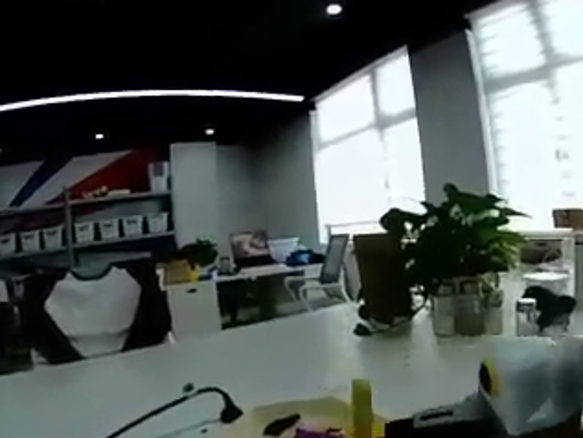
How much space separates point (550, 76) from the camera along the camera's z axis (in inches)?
76.78

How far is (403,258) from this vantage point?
99.5 cm

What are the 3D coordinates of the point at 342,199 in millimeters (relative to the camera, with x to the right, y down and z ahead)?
(526, -203, 3969)

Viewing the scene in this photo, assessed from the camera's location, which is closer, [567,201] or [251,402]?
[251,402]

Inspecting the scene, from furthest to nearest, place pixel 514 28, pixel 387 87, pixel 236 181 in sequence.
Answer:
pixel 236 181 → pixel 387 87 → pixel 514 28

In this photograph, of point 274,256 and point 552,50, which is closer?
point 552,50

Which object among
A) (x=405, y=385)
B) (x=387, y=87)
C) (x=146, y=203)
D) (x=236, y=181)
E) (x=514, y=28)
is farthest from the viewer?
(x=236, y=181)

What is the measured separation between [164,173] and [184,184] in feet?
1.037

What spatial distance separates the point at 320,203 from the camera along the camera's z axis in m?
4.323

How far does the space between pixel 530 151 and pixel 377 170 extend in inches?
60.49

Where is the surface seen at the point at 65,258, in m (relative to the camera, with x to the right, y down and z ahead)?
(-2.796, 0.358, 4.157)

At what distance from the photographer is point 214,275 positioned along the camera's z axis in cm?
305.0

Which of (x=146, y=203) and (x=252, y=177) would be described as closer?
(x=146, y=203)

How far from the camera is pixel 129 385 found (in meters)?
0.697

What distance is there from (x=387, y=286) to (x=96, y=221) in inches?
170.70

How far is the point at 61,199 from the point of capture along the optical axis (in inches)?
174.84

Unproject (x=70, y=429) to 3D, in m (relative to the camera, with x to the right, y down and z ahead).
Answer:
(-0.378, 0.318, 0.489)

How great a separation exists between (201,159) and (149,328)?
4.362m

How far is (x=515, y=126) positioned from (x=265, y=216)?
3697 millimetres

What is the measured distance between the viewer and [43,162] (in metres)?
4.468

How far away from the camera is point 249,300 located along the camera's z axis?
388.8cm

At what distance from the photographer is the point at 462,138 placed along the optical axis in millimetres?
2576

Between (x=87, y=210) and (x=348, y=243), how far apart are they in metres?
3.536
